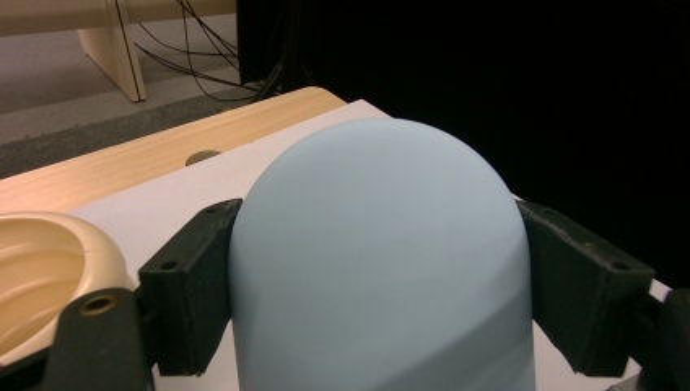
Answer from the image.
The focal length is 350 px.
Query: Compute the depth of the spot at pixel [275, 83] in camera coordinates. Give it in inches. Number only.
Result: 56.8
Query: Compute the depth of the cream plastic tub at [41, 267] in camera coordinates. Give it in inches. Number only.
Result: 8.2
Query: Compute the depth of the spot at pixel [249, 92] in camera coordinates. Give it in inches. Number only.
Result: 72.1
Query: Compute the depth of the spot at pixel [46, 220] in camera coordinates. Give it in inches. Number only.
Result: 7.2
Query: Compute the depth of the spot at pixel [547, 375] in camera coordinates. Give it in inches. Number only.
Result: 10.8
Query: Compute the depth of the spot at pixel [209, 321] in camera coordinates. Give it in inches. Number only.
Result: 3.0
